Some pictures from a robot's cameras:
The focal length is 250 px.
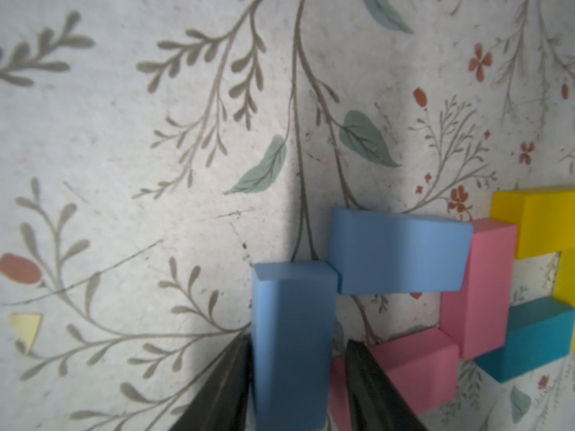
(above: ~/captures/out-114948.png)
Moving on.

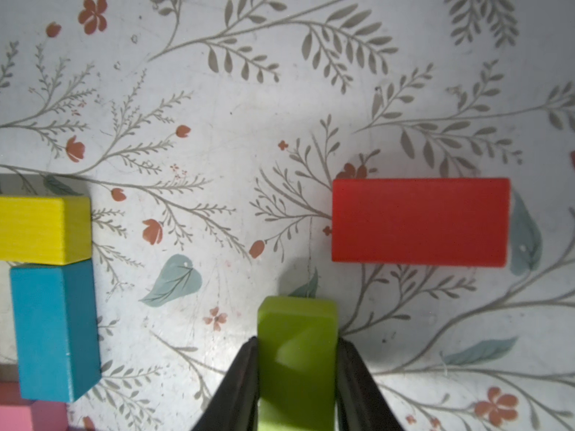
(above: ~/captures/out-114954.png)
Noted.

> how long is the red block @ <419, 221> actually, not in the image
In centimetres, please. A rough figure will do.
6 centimeters.
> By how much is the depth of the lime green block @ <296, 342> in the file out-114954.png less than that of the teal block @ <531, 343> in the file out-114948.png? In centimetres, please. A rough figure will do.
5 centimeters.
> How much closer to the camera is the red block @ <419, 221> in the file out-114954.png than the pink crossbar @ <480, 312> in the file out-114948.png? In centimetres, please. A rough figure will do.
3 centimeters.
